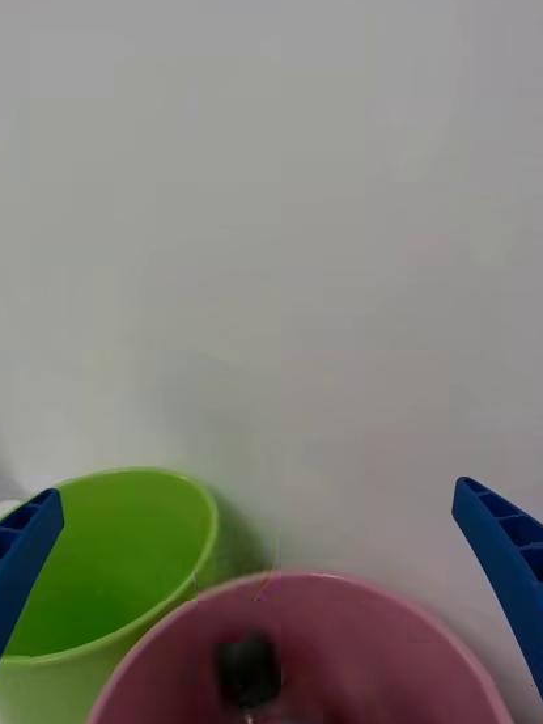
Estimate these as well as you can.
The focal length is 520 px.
### Estimate depth: the pink bin at 155,690.
It's about 251 mm away.

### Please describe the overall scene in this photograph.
Two open, rounded containers, one green and one pink, stand against a plain whitish background. A dark, blurry object appears within the pink container. Blue gripper fingers are visible at the left and right edges of the view.

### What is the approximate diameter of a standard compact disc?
A standard compact disc is approximately 12 centimetres in diameter.

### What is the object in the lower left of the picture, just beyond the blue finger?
A green bin

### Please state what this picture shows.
The picture shows a gripper's view of a green and a pink container before a pale surface, with a blurred dark object in the pink one.

### How far does the camera sit from pixel 75,600?
Roughly 405 mm from the viewpoint.

### How far from the camera would you say pixel 100,462 is?
About 508 mm from the camera.

